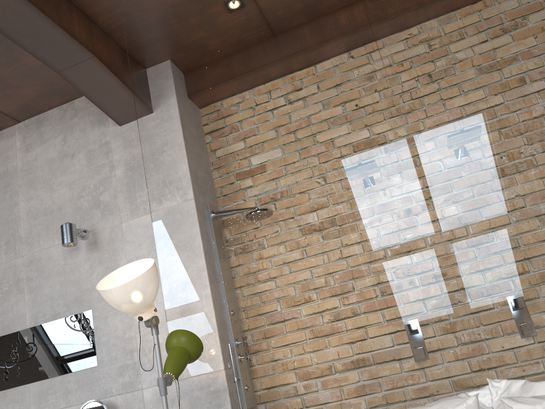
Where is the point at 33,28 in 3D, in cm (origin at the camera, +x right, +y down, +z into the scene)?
(-134, -98, 289)

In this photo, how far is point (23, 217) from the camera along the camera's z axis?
3941 millimetres

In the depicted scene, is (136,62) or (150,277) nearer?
(150,277)

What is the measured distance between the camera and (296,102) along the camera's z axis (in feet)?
8.95

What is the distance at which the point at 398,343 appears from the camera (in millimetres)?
2267

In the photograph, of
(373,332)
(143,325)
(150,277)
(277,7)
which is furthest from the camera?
(143,325)

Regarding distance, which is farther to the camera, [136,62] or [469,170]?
[136,62]

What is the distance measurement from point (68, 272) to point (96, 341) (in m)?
0.56

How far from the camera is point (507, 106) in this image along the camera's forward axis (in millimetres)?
2380

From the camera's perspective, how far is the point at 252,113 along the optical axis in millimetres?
2798

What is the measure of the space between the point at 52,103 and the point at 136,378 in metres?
2.22

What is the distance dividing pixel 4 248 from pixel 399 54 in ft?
10.4

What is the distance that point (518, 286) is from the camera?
2176mm

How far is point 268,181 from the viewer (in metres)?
2.67

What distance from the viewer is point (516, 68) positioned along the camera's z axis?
94.9 inches

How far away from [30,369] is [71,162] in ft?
4.98

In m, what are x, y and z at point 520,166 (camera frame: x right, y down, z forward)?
(1.09, -0.17, 2.30)

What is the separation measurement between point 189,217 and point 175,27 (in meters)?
1.20

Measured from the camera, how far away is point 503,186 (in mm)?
2297

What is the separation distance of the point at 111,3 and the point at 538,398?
307 cm

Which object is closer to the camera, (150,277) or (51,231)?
(150,277)

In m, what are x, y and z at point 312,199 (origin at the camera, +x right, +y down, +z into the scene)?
(0.20, -0.02, 2.56)

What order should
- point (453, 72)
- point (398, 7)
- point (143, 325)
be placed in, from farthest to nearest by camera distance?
point (143, 325), point (398, 7), point (453, 72)
